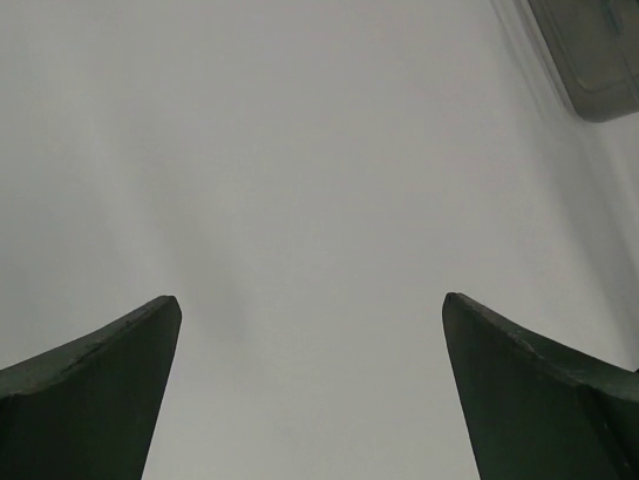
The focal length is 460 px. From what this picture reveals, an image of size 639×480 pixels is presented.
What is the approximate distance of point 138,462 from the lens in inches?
4.56

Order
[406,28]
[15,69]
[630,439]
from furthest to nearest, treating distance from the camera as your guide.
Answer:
[406,28] → [15,69] → [630,439]

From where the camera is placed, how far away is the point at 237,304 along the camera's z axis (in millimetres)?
361

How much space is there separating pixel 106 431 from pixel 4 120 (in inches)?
12.30

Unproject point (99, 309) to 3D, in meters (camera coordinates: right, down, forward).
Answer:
(-0.158, 0.049, 0.323)

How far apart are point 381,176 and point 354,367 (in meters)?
0.17

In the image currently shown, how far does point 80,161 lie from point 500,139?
0.41 m

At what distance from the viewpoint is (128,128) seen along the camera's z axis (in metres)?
0.35

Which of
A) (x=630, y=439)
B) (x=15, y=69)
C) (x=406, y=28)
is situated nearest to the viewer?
(x=630, y=439)

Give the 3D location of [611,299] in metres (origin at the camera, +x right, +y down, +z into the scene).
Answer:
(0.329, 0.067, 0.521)

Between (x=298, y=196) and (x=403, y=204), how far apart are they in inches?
4.14

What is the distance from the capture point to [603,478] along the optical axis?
69mm

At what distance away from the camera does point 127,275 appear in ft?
1.10

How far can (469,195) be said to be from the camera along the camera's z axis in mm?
468

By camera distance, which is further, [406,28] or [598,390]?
[406,28]

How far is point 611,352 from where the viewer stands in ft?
1.66

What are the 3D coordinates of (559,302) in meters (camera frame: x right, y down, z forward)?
(0.254, 0.066, 0.491)

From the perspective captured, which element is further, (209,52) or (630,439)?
(209,52)

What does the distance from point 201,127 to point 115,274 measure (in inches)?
5.28

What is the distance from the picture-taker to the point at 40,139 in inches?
12.91

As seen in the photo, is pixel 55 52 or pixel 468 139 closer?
pixel 55 52

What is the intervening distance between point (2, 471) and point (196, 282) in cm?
29.0

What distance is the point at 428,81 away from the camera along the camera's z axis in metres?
0.47
